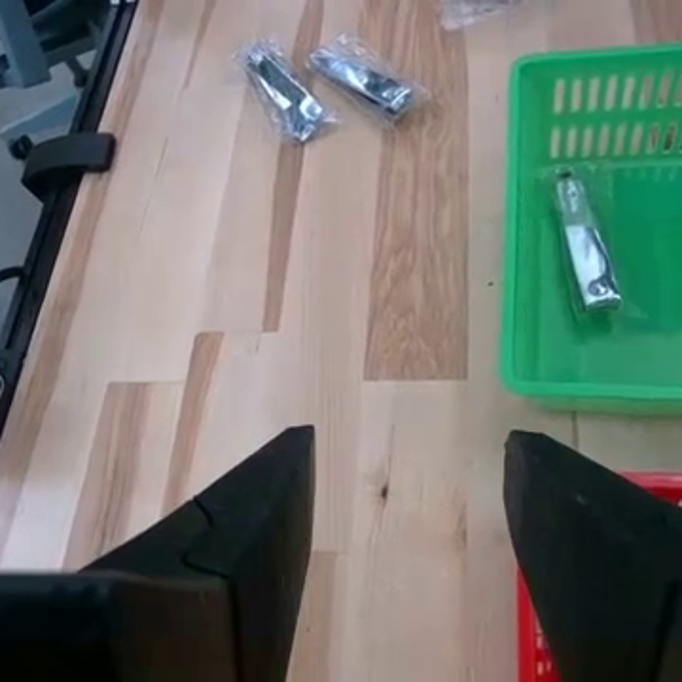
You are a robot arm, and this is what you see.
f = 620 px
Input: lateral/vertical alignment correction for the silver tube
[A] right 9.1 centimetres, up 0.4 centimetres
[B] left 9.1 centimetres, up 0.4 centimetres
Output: [A] right 9.1 centimetres, up 0.4 centimetres
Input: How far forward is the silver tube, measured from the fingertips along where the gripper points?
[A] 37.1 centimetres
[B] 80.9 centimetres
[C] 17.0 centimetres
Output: [C] 17.0 centimetres
